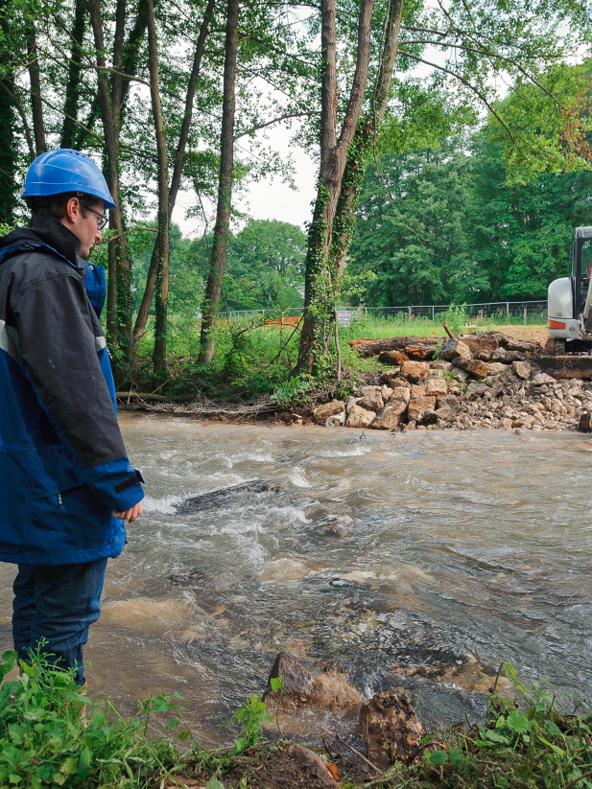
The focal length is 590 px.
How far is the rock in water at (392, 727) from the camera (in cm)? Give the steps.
Edges: (378, 693), (404, 759)
True span: about 28.9 cm
Apparent span = sqrt((404 - 378)^2 + (759 - 693)^2) = 71 px
Distance from the camera = focal length * true span / apparent span = 590 * 28.9 / 71 = 240.2 cm
